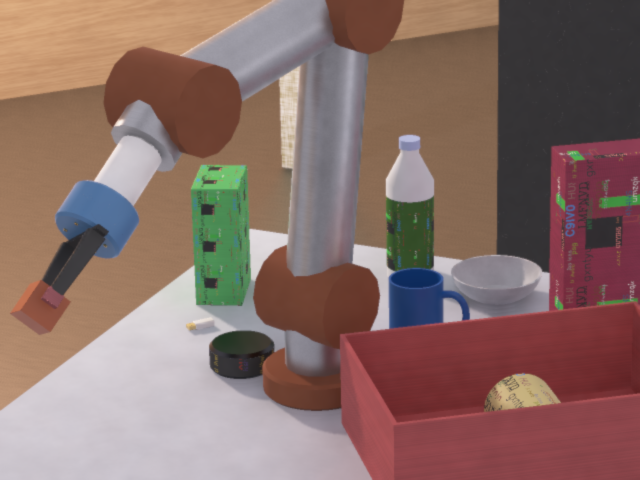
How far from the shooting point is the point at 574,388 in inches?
113.07

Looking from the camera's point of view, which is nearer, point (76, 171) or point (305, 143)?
point (305, 143)

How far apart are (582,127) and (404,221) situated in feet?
3.135

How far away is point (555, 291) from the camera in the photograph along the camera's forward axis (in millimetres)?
2966

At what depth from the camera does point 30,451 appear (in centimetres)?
276.7

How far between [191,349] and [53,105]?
9.978ft

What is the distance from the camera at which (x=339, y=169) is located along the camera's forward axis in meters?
2.789

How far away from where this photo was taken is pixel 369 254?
3.343m

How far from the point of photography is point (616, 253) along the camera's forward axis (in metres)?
2.927

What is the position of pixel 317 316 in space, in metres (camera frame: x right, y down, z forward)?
(-0.003, 0.094, 2.802)

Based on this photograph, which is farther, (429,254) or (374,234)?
(374,234)

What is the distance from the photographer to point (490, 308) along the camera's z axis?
3.146 m

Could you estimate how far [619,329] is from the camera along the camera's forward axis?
2.856 meters

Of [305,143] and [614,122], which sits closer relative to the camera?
[305,143]

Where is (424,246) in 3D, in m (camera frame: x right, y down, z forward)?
(0.147, 0.009, 3.223)

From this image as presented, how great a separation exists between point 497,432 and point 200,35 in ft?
12.381

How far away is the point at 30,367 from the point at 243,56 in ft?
6.295

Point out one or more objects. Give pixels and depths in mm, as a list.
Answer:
- can (240, 354): 2936 mm
- plug (201, 324): 3097 mm
